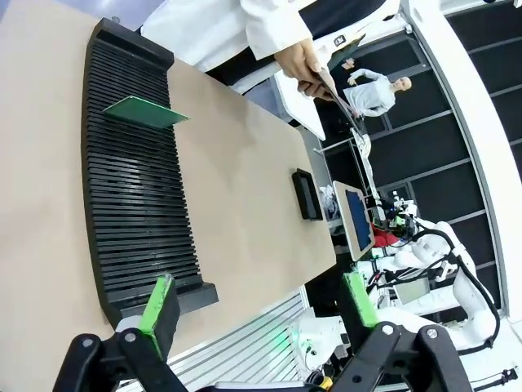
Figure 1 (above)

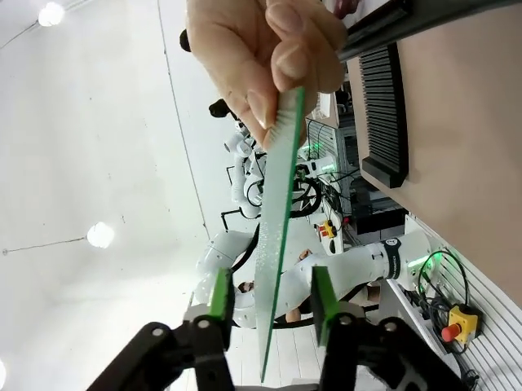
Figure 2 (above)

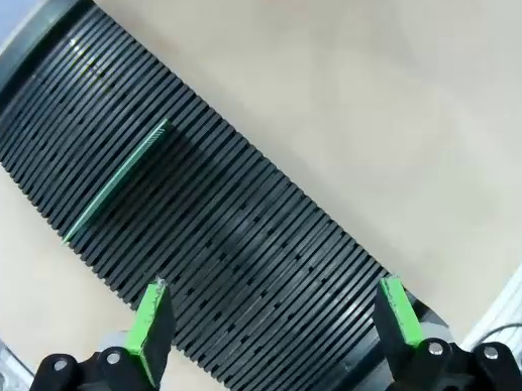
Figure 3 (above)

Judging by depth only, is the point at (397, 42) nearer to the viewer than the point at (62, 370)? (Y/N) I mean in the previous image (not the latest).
Y

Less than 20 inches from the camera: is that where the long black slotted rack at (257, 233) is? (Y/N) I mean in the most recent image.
Y

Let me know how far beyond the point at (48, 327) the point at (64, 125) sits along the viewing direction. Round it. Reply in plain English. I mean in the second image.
Around 34 inches deeper.

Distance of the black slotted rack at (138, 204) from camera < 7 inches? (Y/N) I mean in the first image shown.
N

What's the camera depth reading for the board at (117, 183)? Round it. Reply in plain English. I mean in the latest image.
It's 12 inches away.

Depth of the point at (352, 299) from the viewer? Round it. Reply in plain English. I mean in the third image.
The point at (352, 299) sits about 12 inches away.

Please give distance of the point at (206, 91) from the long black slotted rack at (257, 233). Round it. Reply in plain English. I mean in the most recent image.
About 5 inches apart.

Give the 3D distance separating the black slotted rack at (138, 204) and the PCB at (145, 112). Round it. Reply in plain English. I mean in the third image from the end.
Approximately 5 inches.

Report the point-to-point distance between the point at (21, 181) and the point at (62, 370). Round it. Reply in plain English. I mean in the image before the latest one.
That's roughly 127 inches.

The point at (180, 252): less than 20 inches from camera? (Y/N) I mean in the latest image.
Y

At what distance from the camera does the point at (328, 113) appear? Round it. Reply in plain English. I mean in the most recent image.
13 inches or so.

